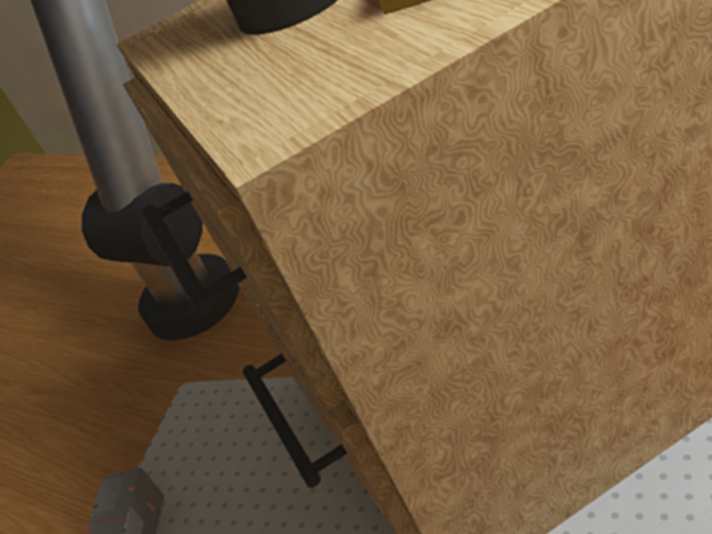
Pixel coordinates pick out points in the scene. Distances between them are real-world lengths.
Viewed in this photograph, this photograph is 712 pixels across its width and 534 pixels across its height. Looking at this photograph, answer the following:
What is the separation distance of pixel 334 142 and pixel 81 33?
1.609 feet

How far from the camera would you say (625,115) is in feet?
1.462

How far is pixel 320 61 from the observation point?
443mm

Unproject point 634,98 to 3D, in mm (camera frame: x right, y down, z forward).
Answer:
(148, -90, 443)

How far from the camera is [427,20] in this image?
0.434 m

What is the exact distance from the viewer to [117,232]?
84.1 cm

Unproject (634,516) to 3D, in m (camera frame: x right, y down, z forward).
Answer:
(0.190, 0.170, 0.574)

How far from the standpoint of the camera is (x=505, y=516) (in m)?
0.558

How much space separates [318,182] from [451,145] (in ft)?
0.232

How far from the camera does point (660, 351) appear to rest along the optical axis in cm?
55.0

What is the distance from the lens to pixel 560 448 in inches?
21.66

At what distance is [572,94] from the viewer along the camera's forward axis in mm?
424

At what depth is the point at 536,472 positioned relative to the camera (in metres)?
0.551

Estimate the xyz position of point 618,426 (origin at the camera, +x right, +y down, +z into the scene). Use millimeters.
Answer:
(177, 107, 566)
